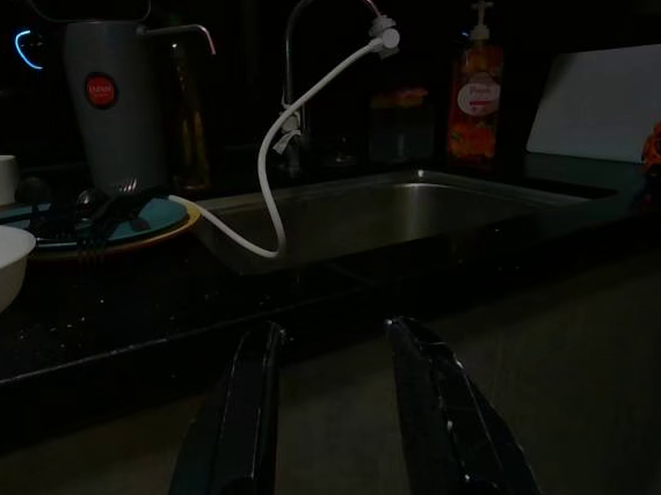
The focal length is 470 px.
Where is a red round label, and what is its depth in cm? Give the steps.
Pixel: (101, 88)
Endpoints: (101, 73), (101, 109)
Size in the image = 109 - 73 = 36 px
True size ≈ 4.5 cm
Depth = focal length · true size / size in the image = 470 · 4.5 / 36 = 58.8 cm
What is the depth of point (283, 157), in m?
0.859
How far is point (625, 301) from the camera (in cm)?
59.4
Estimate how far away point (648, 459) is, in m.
0.802
